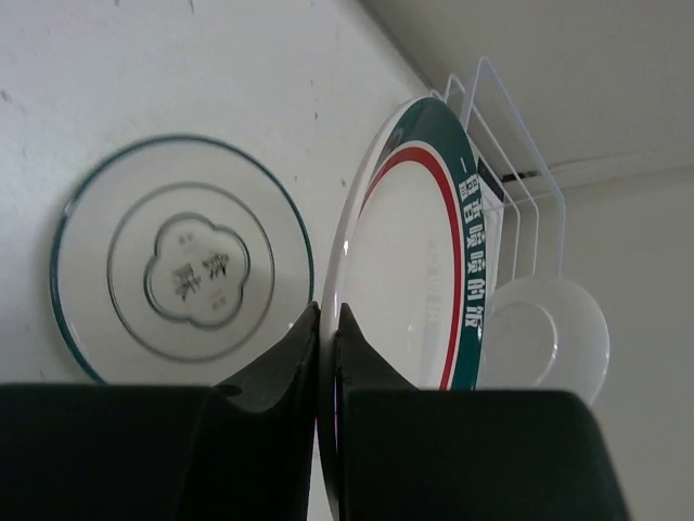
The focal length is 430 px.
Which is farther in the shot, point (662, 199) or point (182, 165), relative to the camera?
point (662, 199)

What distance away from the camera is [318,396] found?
0.377 ft

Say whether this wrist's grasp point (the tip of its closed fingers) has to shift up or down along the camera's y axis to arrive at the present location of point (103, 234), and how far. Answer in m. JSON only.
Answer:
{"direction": "up", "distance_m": 0.037}

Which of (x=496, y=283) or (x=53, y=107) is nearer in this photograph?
(x=53, y=107)

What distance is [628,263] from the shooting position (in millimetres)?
654

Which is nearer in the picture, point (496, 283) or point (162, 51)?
point (162, 51)

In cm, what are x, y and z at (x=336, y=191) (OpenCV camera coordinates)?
(-1.1, -7.9, 44.3)

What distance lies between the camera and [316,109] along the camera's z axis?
0.428 metres

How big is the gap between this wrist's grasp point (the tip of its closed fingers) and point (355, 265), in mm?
40

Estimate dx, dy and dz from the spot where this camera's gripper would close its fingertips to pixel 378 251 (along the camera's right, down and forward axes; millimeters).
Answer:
(21, -24, 50)

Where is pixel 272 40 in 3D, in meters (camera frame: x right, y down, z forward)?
(-0.069, -0.210, 0.391)

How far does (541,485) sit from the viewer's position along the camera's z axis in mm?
30

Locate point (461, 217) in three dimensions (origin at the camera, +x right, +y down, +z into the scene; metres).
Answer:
(0.069, -0.030, 0.256)

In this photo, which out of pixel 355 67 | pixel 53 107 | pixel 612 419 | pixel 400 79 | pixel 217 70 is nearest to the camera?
pixel 53 107

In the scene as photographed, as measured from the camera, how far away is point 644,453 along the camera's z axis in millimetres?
552

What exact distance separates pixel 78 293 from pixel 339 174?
27.1 centimetres

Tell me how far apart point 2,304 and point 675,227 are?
0.796m

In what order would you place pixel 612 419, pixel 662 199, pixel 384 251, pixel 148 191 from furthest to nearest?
pixel 662 199
pixel 612 419
pixel 148 191
pixel 384 251

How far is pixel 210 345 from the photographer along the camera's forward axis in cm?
32.2

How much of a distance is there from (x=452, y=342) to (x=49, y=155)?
10.76 inches

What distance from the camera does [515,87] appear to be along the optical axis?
0.593 metres

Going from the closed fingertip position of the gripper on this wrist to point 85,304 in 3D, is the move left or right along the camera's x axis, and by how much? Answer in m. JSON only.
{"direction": "left", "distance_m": 0.159}

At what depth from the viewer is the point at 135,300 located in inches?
11.25

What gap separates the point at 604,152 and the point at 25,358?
769 mm

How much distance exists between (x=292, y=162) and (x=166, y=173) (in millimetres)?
126

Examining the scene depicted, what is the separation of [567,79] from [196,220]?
520mm

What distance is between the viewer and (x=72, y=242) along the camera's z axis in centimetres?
26.2
